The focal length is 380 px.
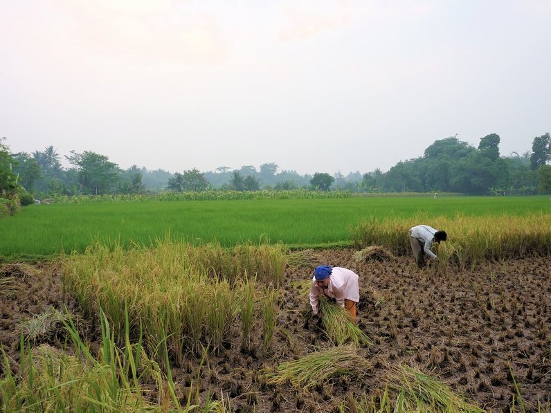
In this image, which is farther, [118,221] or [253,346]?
[118,221]

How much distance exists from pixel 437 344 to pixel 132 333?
251cm

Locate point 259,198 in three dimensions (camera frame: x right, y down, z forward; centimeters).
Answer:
(-141, -68, 3453)

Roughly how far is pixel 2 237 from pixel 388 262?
7.95m

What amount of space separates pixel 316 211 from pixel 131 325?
1180 cm

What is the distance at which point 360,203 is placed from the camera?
69.3 ft

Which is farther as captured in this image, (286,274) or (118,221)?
(118,221)

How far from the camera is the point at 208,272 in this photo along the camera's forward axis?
15.3 feet

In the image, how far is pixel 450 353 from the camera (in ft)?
9.86

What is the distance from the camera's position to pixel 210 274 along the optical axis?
4.73m

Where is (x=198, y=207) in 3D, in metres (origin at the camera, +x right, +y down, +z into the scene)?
(-3.58, 0.07, 17.64)

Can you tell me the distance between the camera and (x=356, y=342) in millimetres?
2999

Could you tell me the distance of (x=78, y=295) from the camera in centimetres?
348

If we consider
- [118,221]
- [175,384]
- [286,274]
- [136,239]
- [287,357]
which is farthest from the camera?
[118,221]

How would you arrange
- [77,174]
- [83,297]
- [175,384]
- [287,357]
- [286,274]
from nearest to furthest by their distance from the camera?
[175,384], [287,357], [83,297], [286,274], [77,174]

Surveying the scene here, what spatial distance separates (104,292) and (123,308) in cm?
21

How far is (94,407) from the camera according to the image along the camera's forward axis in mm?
1562

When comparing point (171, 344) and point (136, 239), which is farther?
point (136, 239)

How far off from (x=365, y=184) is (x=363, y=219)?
172 ft

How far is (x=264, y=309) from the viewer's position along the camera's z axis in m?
3.13

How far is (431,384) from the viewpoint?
2.37m

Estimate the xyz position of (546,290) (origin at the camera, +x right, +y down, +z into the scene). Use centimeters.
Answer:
(330, 103, 464)

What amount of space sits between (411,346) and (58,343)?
270 centimetres
